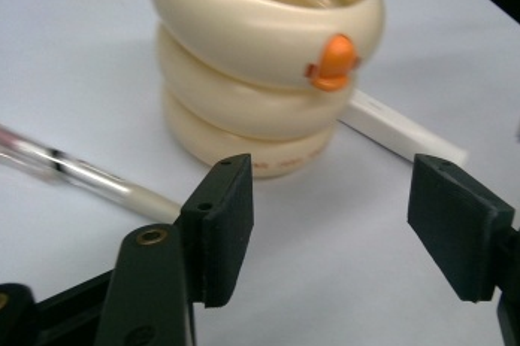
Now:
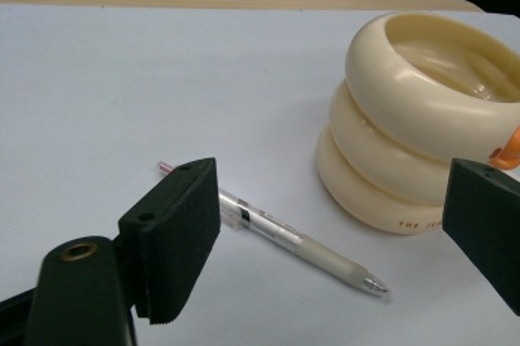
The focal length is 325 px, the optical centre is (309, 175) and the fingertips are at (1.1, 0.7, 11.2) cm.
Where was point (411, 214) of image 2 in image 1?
[260, 153]
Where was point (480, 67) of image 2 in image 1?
out of view
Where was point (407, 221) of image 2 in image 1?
[258, 162]
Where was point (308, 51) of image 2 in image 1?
out of view
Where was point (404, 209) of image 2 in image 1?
[258, 149]
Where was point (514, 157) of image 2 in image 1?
[338, 74]
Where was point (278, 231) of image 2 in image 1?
[99, 183]
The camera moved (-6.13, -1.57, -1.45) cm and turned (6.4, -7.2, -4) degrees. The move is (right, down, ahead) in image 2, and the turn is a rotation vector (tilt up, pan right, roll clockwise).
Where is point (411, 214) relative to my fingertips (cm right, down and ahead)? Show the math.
In image 1: (260, 153)
Lens distortion: small
Corrected for the turn = (260, 153) rotated by (-6.4, 7.2, 4) degrees = (302, 187)
Disparity in x = 302 - 411 = -109 px
Pixels from centre = 302 - 309 = -7 px
Depth = (focal length × move right - pixels from centre × move ahead) / disparity = (325 × (-6.13) - (-7) × (-1.45)) / (-109) = (-1992.25 - 10.15) / (-109) = -2002.4 / (-109) = 18.4 cm
Right of the camera = (x - centre x) × depth / focal length = (411 - 309) × 18.4 / 325 = 5.8 cm
Down from the camera = (y - centre y) × depth / focal length = (214 - 175) × 18.4 / 325 = 2.2 cm
From the fingertips = (right, down, depth) - fingertips = (5.8, 2.2, 18.4) - (1.1, 0.7, 11.2) = (4.7, 1.5, 7.2) cm
Between the fingers? no
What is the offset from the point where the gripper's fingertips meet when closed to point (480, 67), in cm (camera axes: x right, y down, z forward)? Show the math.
In image 1: out of view, so can't triangulate
Depth by eye ≈ 19.2 cm
Right of the camera ≈ 10.2 cm
Down from the camera ≈ -6.5 cm
From the fingertips = (right, down, depth) - fingertips = (10.2, -6.5, 19.2) - (1.1, 0.7, 11.2) = (9.1, -7.2, 8.0) cm
Between the fingers? no
